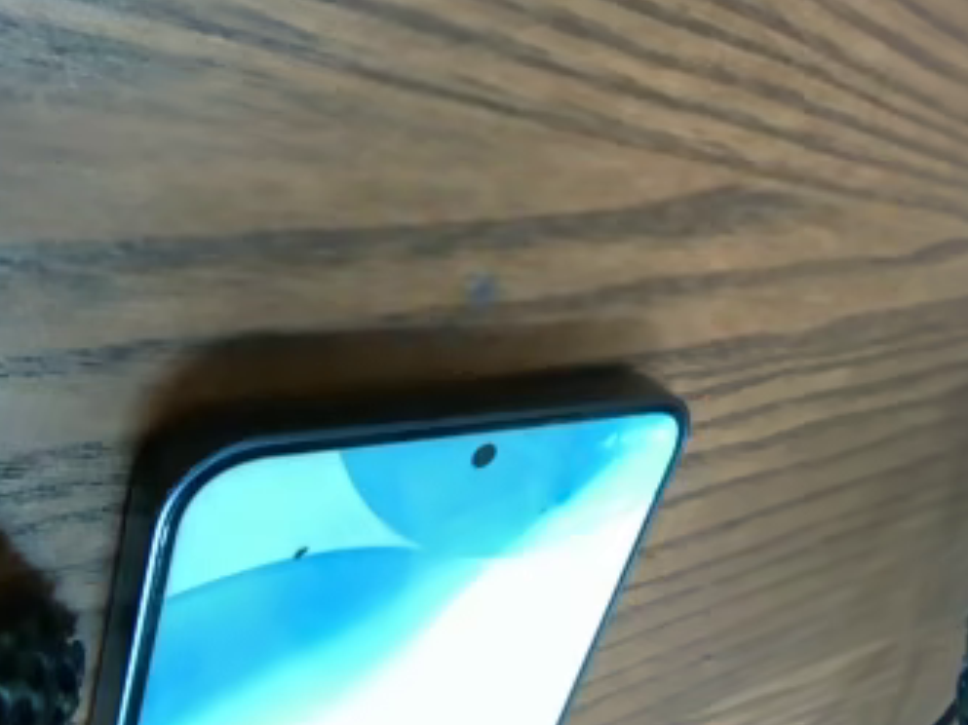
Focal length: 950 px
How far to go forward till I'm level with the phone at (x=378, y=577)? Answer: 1.5 cm
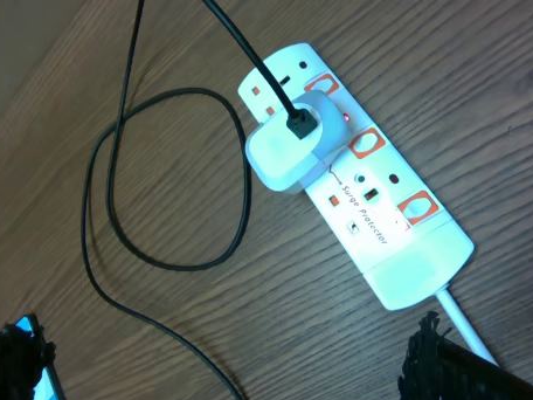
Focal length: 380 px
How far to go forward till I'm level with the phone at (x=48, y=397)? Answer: 22.4 cm
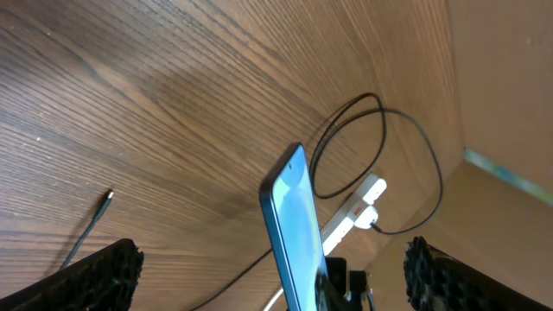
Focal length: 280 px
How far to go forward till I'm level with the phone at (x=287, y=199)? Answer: 6.8 cm
